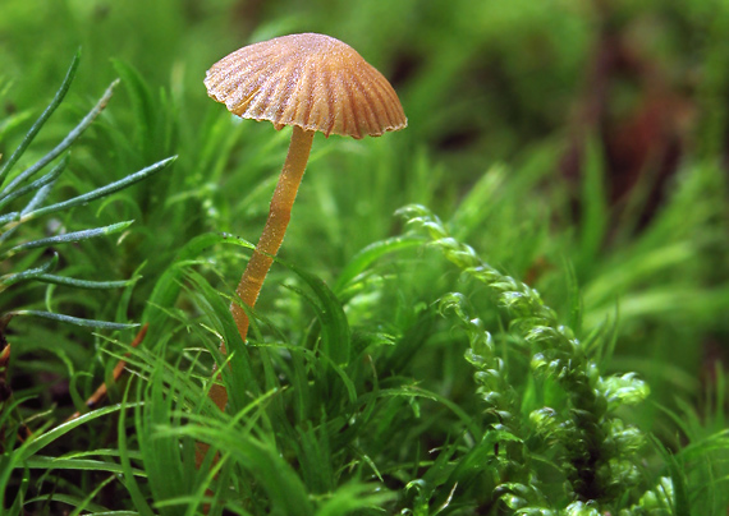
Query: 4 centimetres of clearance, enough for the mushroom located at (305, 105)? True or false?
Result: True
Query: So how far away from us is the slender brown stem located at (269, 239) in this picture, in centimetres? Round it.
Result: 9 centimetres
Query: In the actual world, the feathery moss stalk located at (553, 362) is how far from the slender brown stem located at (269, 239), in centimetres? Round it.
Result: 3 centimetres
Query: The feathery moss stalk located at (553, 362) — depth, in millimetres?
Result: 90 millimetres
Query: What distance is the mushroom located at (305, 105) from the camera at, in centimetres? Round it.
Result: 8 centimetres
